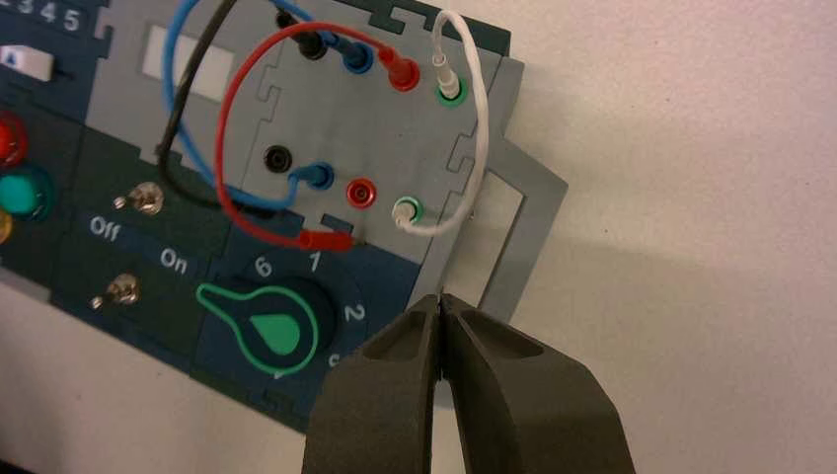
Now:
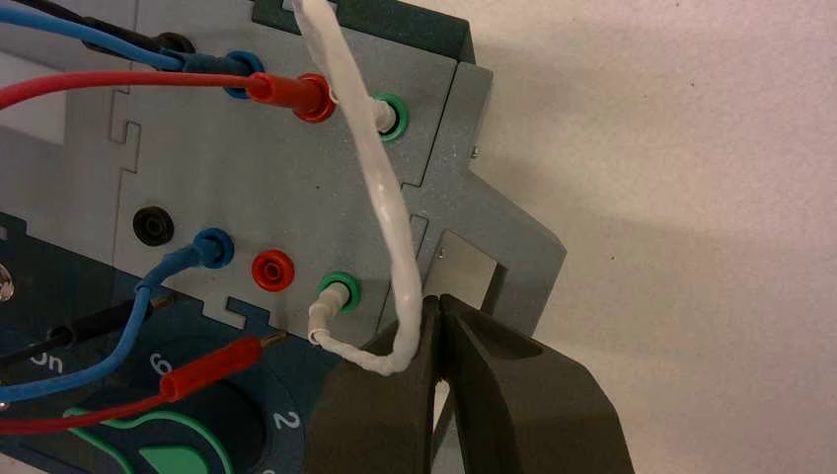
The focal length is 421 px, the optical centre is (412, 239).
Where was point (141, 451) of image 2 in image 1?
[251, 319]
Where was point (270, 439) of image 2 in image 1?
[340, 330]
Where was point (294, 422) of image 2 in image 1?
[360, 314]
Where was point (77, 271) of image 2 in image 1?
[212, 192]
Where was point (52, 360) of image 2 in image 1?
[179, 263]
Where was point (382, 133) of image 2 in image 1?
[450, 99]
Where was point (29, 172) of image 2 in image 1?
[193, 119]
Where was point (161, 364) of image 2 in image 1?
[263, 267]
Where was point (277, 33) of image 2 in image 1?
[384, 32]
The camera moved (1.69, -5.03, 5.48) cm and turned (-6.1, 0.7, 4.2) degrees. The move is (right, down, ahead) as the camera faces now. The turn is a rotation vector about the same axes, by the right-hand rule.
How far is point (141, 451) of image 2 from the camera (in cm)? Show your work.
Match in image 1: (251, 319)
Lens distortion: small
Without the rotation = (251, 319) rotated by (6.1, -0.7, -4.2) degrees = (252, 285)
Shift in y = 285 − 451 = -166 px
Pixels from centre = 285 − 239 = 46 px
Depth = (focal length × move down − pixels from centre × move ahead) / shift = (421 × (-5.03) − 46 × 5.48) / (-166) = (-2117.63 − 252.08) / (-166) = -2369.71 / (-166) = 14.3 cm
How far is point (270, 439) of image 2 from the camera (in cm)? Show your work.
Match in image 1: (340, 330)
Lens distortion: small
Without the rotation = (340, 330) rotated by (6.1, -0.7, -4.2) degrees = (341, 289)
Shift in y = 289 − 439 = -150 px
Pixels from centre = 289 − 239 = 50 px
Depth = (focal length × move down − pixels from centre × move ahead) / shift = (421 × (-5.03) − 50 × 5.48) / (-150) = (-2117.63 − 274) / (-150) = -2391.63 / (-150) = 15.9 cm
